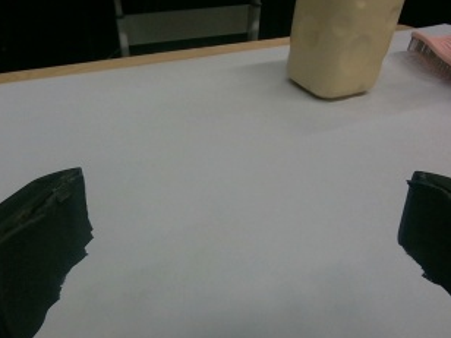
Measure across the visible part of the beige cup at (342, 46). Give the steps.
Actual size: about 9.8 cm
Edge pixels: (290, 46), (388, 46)
Apparent size = 388 - 290 = 98 px
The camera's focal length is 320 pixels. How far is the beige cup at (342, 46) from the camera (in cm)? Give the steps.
Distance = focal length * actual size / apparent size = 320 * 9.8 / 98 = 32.0 cm
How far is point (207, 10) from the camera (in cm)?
170.1
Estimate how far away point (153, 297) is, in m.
0.165
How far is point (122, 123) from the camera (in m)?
0.301
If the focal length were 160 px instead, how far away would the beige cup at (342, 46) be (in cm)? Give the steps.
Distance = focal length * actual size / apparent size = 160 * 9.8 / 98 = 16.0 cm
